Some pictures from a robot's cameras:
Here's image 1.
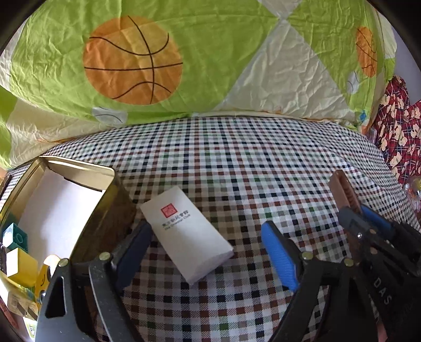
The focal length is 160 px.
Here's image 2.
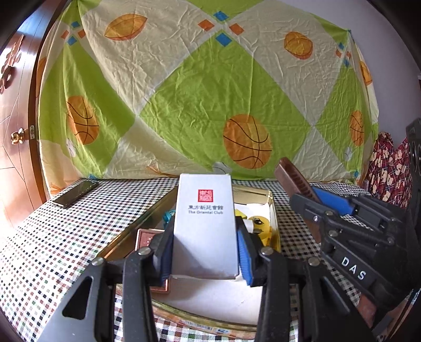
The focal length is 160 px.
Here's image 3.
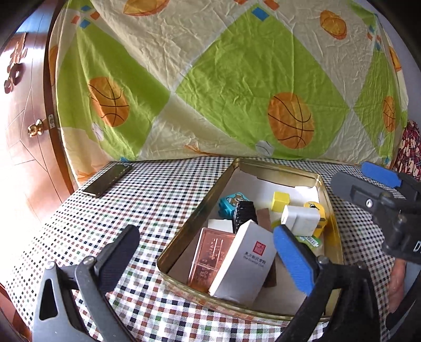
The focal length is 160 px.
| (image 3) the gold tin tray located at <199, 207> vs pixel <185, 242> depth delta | 2.9 centimeters. |
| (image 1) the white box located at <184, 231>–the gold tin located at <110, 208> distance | 6.1 centimeters. |
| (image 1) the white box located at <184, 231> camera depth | 11.3 centimeters. |
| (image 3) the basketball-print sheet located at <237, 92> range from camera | 34.5 centimeters. |
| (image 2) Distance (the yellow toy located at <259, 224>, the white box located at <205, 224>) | 16.7 centimeters. |
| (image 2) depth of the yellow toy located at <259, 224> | 23.7 centimeters. |
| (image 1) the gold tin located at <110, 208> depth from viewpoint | 10.9 centimeters. |
